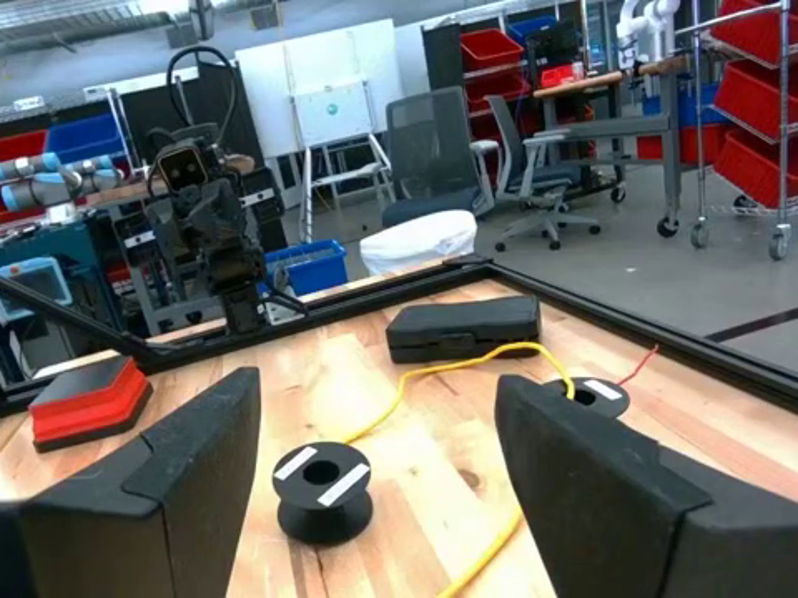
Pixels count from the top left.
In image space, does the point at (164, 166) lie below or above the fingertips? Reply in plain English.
The point at (164, 166) appears above the fingertips in the image.
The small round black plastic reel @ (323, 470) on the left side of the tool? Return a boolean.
True
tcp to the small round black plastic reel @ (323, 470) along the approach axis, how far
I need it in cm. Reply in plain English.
To be level with the small round black plastic reel @ (323, 470), the gripper must still advance 21.7 cm.
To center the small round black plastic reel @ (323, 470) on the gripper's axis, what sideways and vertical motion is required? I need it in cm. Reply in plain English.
Aligning the claw with the small round black plastic reel @ (323, 470) in the tool frame takes 1.8 cm left and 18.9 cm down.
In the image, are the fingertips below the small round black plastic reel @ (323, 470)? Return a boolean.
False.
